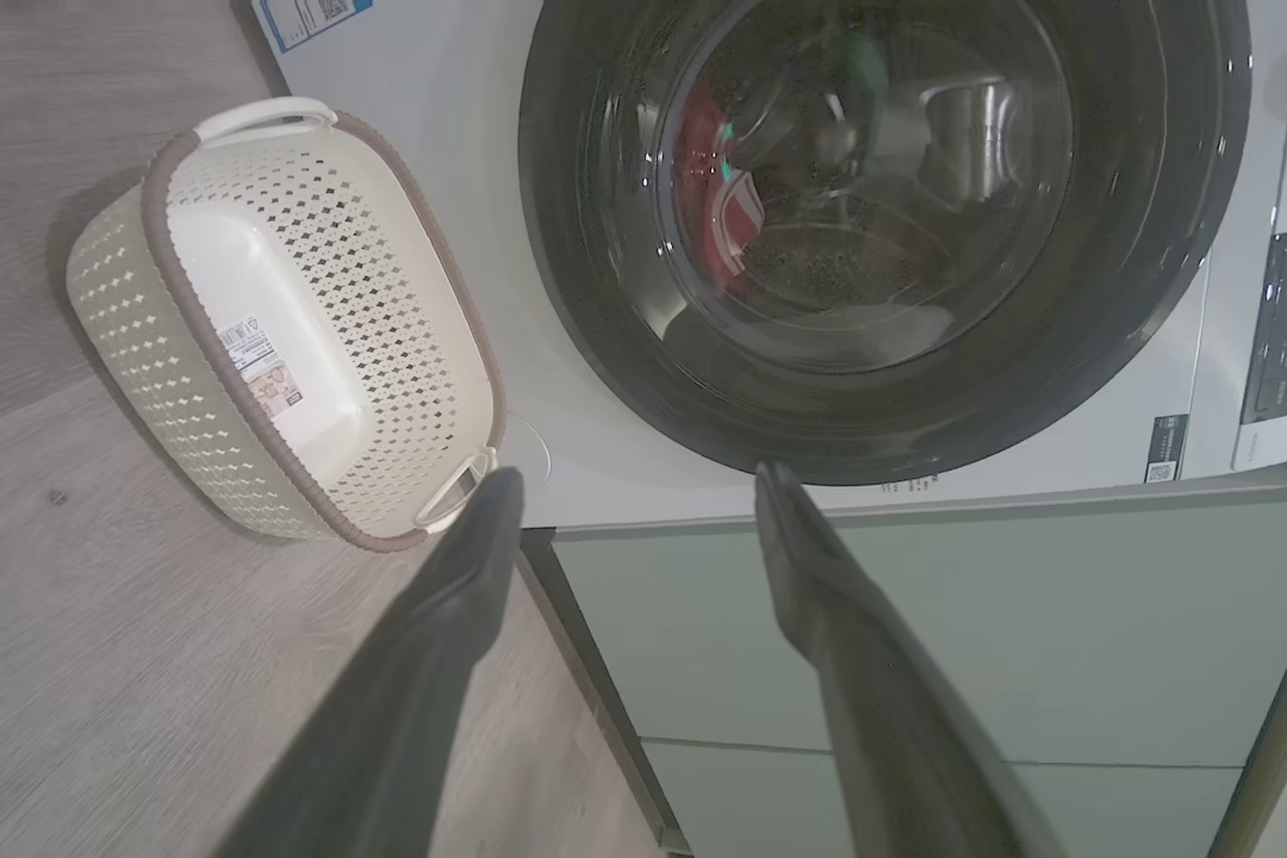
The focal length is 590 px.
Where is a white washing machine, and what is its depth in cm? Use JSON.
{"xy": [950, 252], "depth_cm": 49.3}
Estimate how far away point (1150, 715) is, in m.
0.68
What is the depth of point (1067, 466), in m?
0.53
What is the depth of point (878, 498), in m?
0.60
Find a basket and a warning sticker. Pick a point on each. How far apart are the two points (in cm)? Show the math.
Basket: at (272, 305), depth ≈ 53.2 cm
Warning sticker: at (252, 349), depth ≈ 50.8 cm
Difference across the image ≈ 4.5 cm
Depth difference = 53.2 − 50.8 = 2.4 cm
Distance = √(difference across the image² + depth difference²) = √(4.5² + 2.4²) = 5.1 cm
